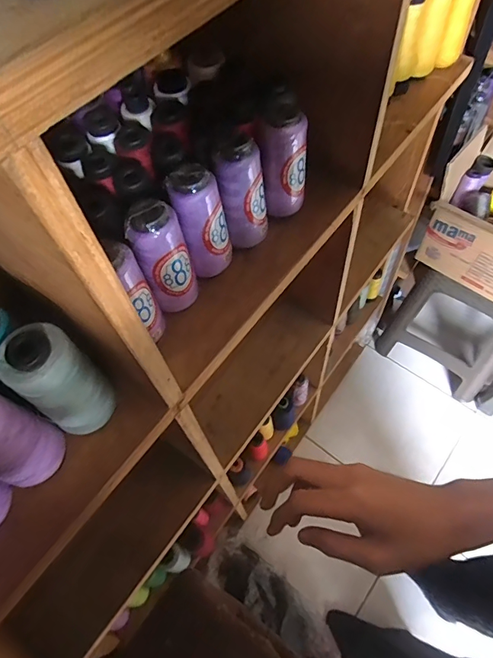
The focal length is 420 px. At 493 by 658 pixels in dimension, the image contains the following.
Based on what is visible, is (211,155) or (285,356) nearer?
(211,155)

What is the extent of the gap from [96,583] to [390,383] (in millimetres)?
1135

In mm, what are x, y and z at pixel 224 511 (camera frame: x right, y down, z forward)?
(-49, 403, 921)

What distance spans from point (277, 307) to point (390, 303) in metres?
0.874

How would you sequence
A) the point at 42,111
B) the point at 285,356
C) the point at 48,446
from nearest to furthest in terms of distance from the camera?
the point at 42,111, the point at 48,446, the point at 285,356

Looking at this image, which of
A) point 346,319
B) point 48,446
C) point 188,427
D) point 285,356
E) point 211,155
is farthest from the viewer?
point 346,319

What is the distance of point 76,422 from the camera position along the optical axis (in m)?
0.341

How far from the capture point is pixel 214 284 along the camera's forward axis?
0.429 metres

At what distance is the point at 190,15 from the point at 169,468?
1.945 ft

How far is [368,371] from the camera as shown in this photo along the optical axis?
57.81 inches

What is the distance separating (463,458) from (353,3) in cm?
139.9

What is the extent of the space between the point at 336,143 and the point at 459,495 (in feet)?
1.239

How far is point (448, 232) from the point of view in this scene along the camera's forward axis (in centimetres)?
94.8

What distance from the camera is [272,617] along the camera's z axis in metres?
0.958

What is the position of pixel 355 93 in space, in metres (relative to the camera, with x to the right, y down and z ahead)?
(0.110, -0.238, 0.422)

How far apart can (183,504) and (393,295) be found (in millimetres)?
1104

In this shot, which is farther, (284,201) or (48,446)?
(284,201)

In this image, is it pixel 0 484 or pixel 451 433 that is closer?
pixel 0 484

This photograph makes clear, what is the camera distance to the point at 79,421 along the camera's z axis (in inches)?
13.45

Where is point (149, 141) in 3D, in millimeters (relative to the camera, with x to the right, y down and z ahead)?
(-94, -182, 404)

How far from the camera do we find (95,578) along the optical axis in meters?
0.574

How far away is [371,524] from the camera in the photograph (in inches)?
11.32

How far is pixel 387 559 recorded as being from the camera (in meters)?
0.289
